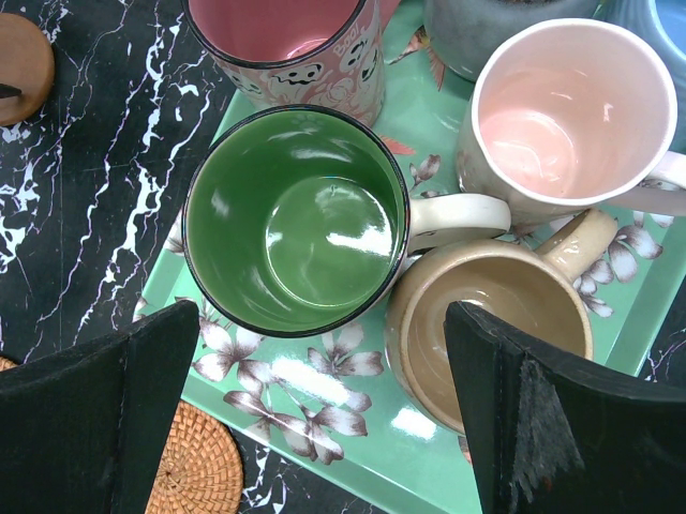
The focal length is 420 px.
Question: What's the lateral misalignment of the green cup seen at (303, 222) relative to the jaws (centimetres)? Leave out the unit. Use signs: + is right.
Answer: -1.6

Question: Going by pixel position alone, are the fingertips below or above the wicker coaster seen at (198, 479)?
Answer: above

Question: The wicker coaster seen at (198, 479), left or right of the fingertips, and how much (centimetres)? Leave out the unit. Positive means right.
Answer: -9.3

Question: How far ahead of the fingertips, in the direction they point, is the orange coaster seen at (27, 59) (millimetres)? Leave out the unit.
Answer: 252

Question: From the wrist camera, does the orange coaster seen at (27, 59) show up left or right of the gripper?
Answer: left

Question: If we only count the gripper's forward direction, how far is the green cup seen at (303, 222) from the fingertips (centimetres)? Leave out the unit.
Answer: 11.6

